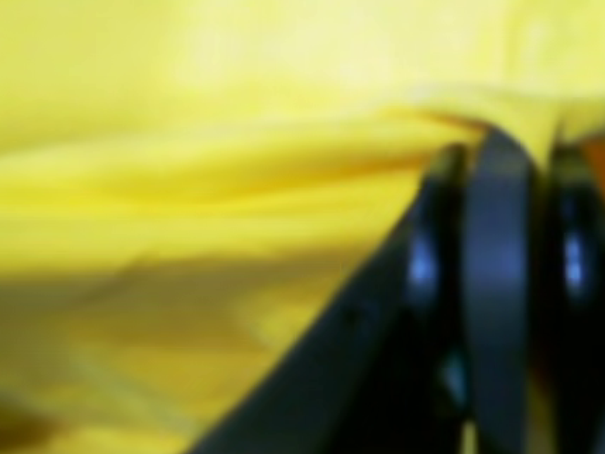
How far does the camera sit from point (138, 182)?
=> About 234 millimetres
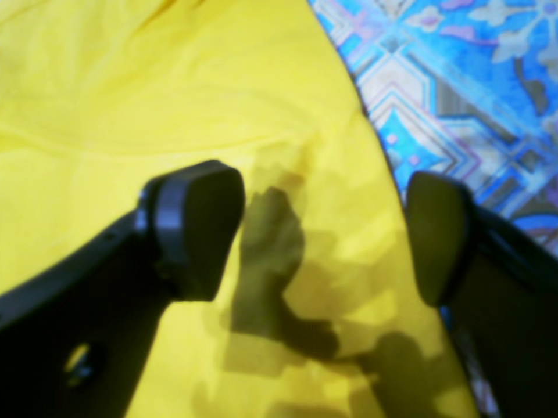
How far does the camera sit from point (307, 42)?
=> About 152 millimetres
